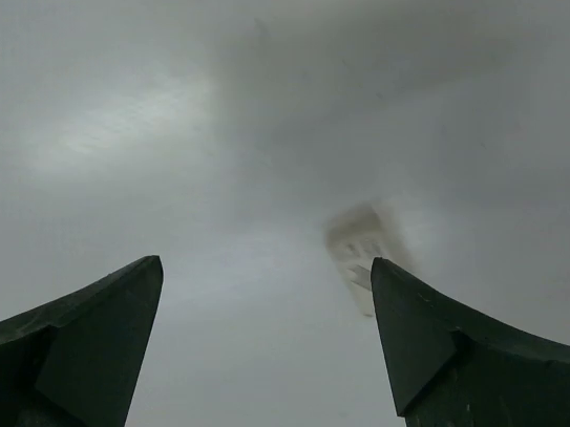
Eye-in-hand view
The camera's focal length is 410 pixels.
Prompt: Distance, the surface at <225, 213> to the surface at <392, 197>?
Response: I'd say 9.3 centimeters.

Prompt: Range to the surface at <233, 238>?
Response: I'd say 23.8 centimeters.

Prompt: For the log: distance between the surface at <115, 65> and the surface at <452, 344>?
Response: I get 19.6 centimeters.

